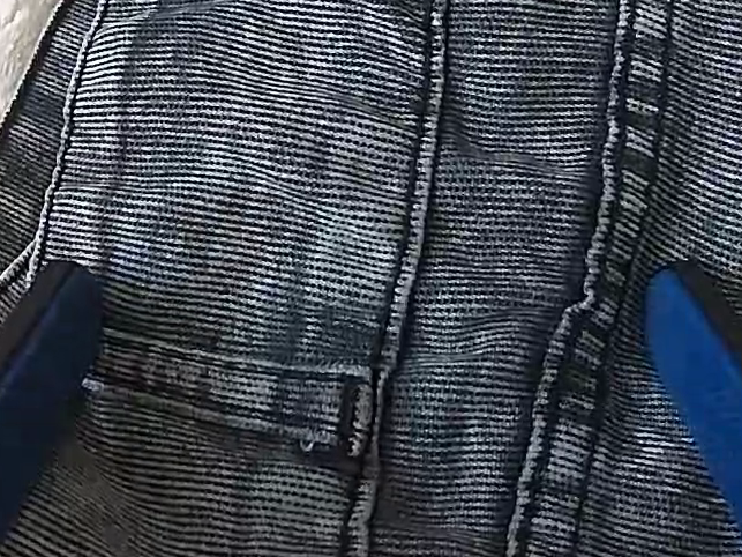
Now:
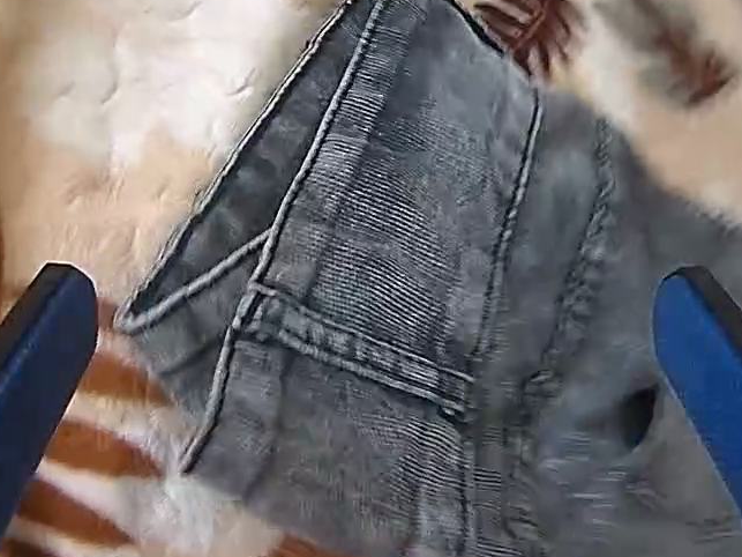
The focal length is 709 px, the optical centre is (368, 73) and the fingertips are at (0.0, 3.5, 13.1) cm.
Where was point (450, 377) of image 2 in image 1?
[308, 381]
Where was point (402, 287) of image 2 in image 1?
[229, 238]
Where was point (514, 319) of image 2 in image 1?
[472, 221]
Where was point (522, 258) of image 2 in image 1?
[475, 93]
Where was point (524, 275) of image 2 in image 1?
[487, 124]
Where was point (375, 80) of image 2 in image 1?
out of view
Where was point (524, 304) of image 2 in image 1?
[493, 182]
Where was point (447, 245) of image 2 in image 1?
[300, 135]
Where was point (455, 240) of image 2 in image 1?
[315, 120]
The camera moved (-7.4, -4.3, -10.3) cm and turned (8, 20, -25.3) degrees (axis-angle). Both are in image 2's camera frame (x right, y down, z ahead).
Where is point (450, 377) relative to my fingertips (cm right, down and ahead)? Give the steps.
In image 1: (308, 381)
Lens distortion: large, but it mostly cancels out here
With the camera's turn undone = (308, 381) rotated by (-8, -20, 25.3) degrees = (-155, 428)
Parallax in x = -155 - 450 = -605 px
Pixels from centre = -155 - 368 = -523 px
Depth = (focal length * move right - pixels from centre * move ahead) / parallax = (709 * (-7.4) - (-523) * (-10.3)) / (-605) = (-5246.6 - 5386.9) / (-605) = -10633.5 / (-605) = 17.6 cm
Right of the camera ~ 2.2 cm
Down from the camera ~ 8.0 cm
From the fingertips = (right, down, depth) - fingertips = (2.2, 8.0, 17.6) - (0.0, 3.5, 13.1) = (2.2, 4.5, 4.5) cm
Is that point where the fingertips would close? no
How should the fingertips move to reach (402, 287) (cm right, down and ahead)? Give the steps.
In image 1: (229, 238)
Lens distortion: small
With the camera's turn undone = (229, 238) rotated by (-8, -20, 25.3) degrees = (-163, 227)
Parallax in x = -163 - 402 = -565 px
Pixels from centre = -163 - 368 = -531 px
Depth = (focal length * move right - pixels from centre * move ahead) / parallax = (709 * (-7.4) - (-531) * (-10.3)) / (-565) = (-5246.6 - 5469.3) / (-565) = -10715.9 / (-565) = 19.0 cm
Right of the camera ~ 0.9 cm
Down from the camera ~ 5.9 cm
From the fingertips = (right, down, depth) - fingertips = (0.9, 5.9, 19.0) - (0.0, 3.5, 13.1) = (0.9, 2.4, 5.9) cm
Is that point where the fingertips would close? no
